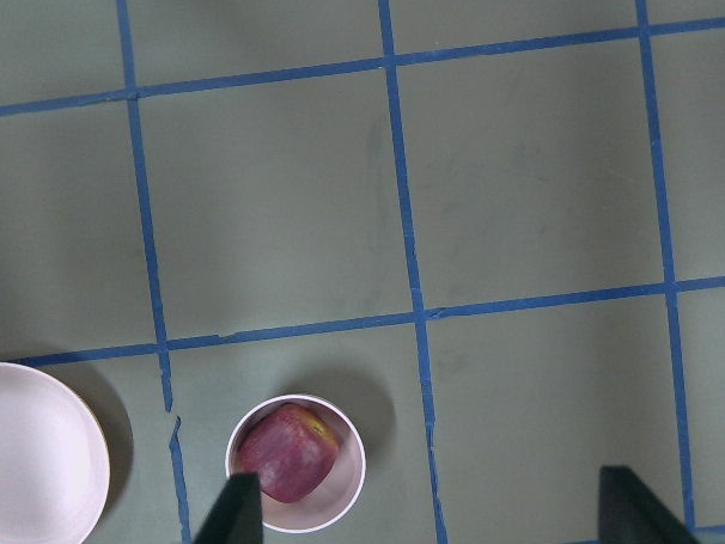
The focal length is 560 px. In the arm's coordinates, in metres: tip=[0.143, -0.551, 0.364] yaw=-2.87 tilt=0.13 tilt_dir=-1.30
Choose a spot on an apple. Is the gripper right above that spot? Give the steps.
Apple: pixel (291, 447)
Spot straight below the gripper: (402, 352)
Error right in the picture ~ -0.098 m
Error up in the picture ~ -0.076 m
Picture right, in the arm's axes = (cos(yaw), sin(yaw)) = (cos(-2.87), sin(-2.87)) = (-0.963, -0.268)
Picture up, in the arm's axes = (-sin(yaw), cos(yaw)) = (0.268, -0.963)
Move = error right * picture right + error up * picture up = -0.098 * (-0.963, -0.268) + (-0.076) * (0.268, -0.963) = (0.074, 0.099) m
New position = tip + move = (0.143, -0.551) + (0.074, 0.099) = (0.217, -0.452) m
Distance to move = sqrt(0.074**2 + 0.099**2) = 0.124 m
Lined up (within 0.02 m)? 0.124 >= 0.02, so no
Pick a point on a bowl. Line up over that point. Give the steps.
Bowl: pixel (320, 508)
Spot straight below the gripper: (402, 352)
Error right in the picture ~ -0.078 m
Error up in the picture ~ -0.139 m
Picture right, in the arm's axes = (cos(yaw), sin(yaw)) = (cos(-2.87), sin(-2.87)) = (-0.963, -0.268)
Picture up, in the arm's axes = (-sin(yaw), cos(yaw)) = (0.268, -0.963)
Move = error right * picture right + error up * picture up = -0.078 * (-0.963, -0.268) + (-0.139) * (0.268, -0.963) = (0.038, 0.155) m
New position = tip + move = (0.143, -0.551) + (0.038, 0.155) = (0.181, -0.396) m
Distance to move = sqrt(0.038**2 + 0.155**2) = 0.160 m
Lined up before the move (within 0.02 m)? 0.160 >= 0.02, so no
